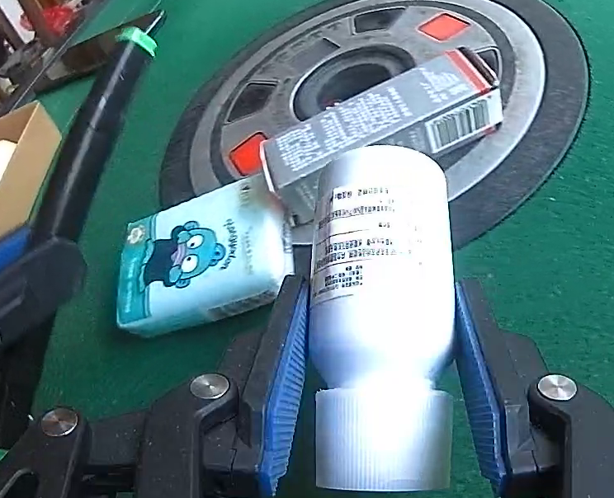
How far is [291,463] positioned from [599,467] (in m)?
0.109

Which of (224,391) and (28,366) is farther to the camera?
(28,366)

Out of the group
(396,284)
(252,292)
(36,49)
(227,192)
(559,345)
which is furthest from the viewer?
(36,49)

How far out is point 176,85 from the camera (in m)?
0.335

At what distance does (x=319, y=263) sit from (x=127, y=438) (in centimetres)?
5.7

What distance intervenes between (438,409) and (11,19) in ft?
10.699

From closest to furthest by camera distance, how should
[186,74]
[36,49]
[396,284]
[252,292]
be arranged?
[396,284], [252,292], [186,74], [36,49]

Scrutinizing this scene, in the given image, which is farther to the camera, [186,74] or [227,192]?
[186,74]

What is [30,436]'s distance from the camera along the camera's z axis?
7.1 cm

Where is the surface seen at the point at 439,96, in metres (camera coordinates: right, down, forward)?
(0.048, -0.055, 0.174)

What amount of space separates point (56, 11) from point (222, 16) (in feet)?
8.397

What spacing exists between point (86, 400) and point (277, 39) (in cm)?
24.3

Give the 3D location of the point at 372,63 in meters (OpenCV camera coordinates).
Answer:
(0.033, -0.097, 0.253)

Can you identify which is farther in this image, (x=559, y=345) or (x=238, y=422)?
(x=559, y=345)

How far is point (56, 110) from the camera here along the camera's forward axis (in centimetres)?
41.4

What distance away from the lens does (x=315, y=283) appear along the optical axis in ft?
0.370

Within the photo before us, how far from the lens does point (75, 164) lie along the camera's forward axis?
140 millimetres

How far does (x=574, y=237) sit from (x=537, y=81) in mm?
85

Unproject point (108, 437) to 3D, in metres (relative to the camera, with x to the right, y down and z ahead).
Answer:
(-0.034, 0.033, 0.079)

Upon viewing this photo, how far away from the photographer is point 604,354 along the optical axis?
12.7cm

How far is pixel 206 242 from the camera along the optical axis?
0.197m

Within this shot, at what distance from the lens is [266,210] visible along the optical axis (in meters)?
0.193

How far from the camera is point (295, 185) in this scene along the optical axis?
0.597 ft
